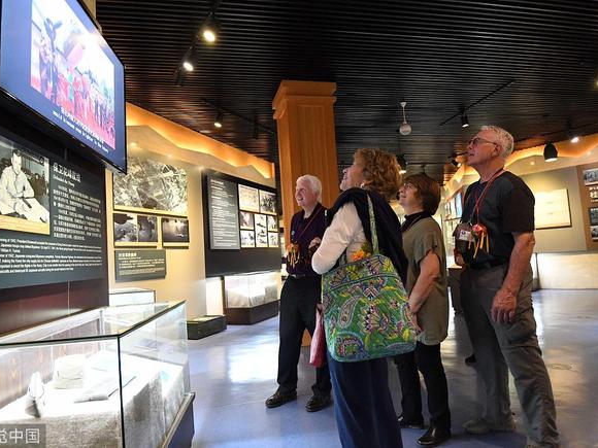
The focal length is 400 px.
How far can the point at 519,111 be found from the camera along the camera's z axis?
7.13 metres

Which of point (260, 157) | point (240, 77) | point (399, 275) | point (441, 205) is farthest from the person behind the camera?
point (441, 205)

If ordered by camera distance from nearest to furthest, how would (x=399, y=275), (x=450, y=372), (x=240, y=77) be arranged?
(x=399, y=275) < (x=450, y=372) < (x=240, y=77)

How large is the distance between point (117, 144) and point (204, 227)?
13.9 feet

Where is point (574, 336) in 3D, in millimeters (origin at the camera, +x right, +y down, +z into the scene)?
(2896, 1182, 4358)

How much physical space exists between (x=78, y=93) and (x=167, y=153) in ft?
14.0

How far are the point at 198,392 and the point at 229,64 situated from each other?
3566 millimetres

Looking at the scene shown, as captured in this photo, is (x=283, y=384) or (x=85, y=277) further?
(x=283, y=384)

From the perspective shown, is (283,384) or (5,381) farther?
(283,384)

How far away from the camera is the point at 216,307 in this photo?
670 centimetres

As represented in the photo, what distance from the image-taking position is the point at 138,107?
18.5ft

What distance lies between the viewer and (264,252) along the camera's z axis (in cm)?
821

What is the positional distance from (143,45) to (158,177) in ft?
6.51

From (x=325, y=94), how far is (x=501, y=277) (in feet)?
12.4

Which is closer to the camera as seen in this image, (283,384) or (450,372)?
(283,384)

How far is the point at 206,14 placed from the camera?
3735 mm

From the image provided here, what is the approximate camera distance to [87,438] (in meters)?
1.13

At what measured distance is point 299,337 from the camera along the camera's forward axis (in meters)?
2.68

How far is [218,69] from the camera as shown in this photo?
4.82 meters

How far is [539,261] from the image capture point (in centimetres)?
986

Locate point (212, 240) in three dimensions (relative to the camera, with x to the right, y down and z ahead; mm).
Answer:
(-1418, 271, 6608)

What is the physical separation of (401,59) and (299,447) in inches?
173

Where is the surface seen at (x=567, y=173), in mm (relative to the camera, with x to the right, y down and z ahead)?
(6116, -1152, 9446)
